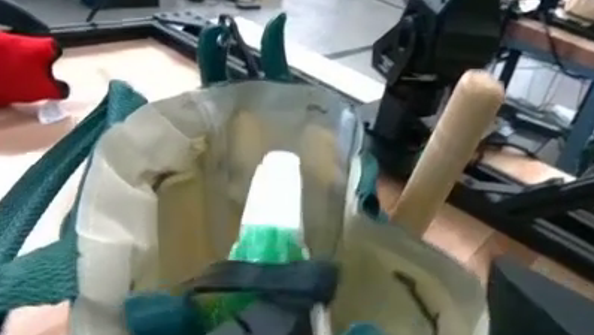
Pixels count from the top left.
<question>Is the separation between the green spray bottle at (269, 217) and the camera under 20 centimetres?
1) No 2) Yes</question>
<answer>2) Yes</answer>
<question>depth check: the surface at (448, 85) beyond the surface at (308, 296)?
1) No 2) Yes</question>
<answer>2) Yes</answer>
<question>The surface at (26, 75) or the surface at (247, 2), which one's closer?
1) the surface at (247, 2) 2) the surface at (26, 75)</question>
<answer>2) the surface at (26, 75)</answer>
